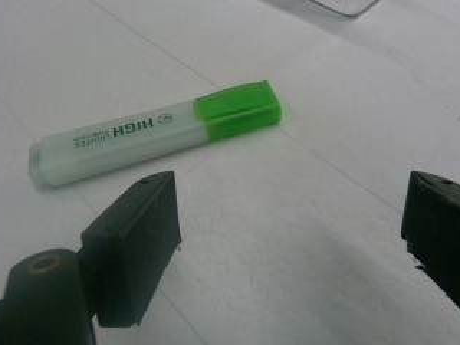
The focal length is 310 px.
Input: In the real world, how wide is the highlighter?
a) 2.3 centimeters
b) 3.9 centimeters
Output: a)
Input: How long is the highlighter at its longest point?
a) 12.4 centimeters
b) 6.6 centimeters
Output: a)
